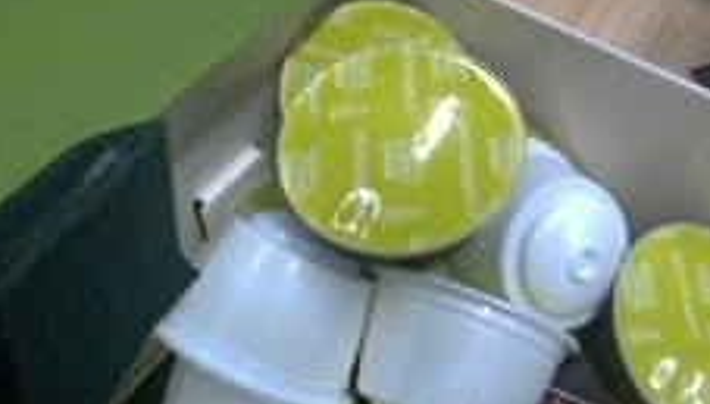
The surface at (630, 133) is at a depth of 17.0 cm.
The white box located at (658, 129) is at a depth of 16.4 cm.
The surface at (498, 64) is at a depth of 18.3 cm.
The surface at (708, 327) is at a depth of 16.2 cm.
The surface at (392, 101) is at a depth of 14.8 cm.
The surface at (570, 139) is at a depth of 18.4 cm.
